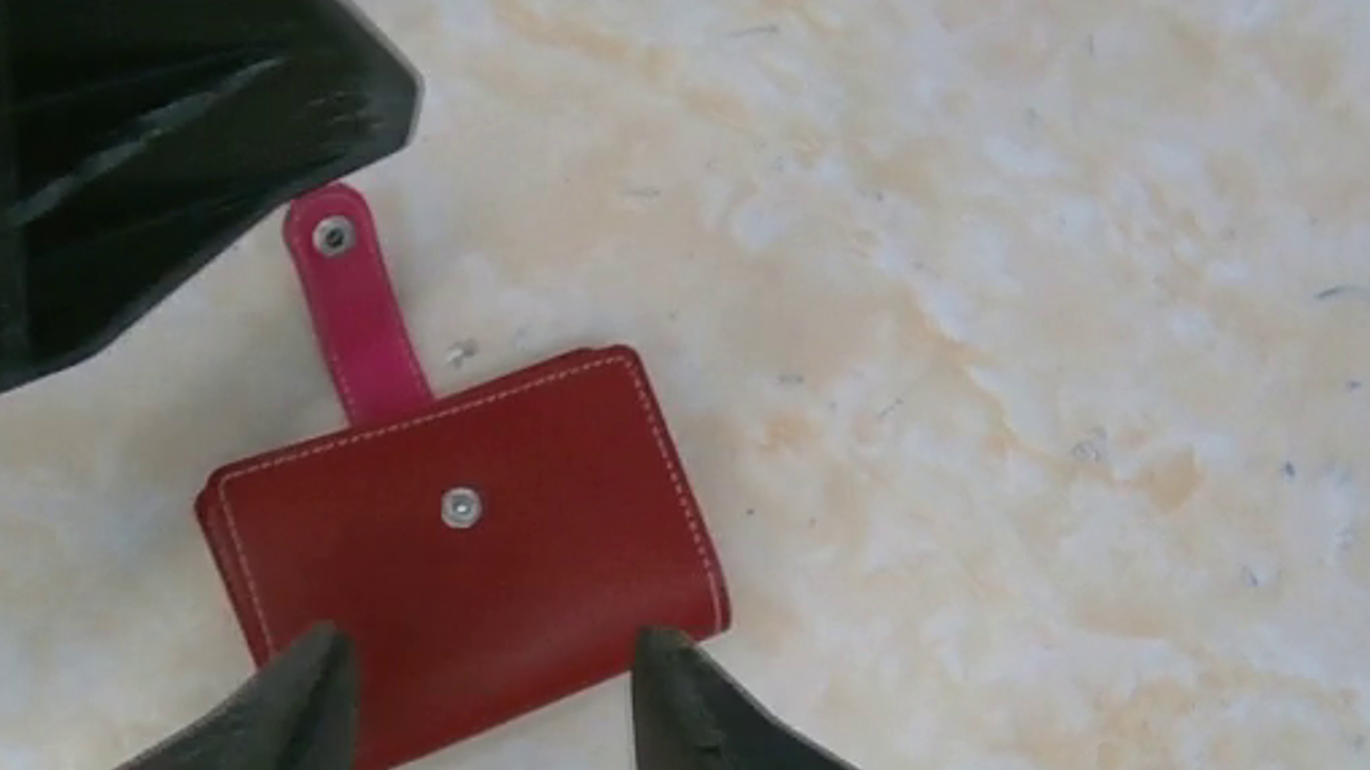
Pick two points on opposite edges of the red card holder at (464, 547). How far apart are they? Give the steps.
Actual size ~ 10.6 cm
Edge pixels: (209, 540), (639, 361)
Size in pixels = sqrt((639 - 209)**2 + (540 - 361)**2) = 466 px
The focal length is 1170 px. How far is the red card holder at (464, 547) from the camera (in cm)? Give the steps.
Distance = focal length * actual size / size in pixels = 1170 * 10.6 / 466 = 26.6 cm
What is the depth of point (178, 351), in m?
0.274
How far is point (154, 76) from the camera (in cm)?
13.4
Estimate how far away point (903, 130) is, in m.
0.317
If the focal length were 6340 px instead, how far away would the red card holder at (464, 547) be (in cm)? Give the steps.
Distance = focal length * actual size / size in pixels = 6340 * 10.6 / 466 = 144.2 cm
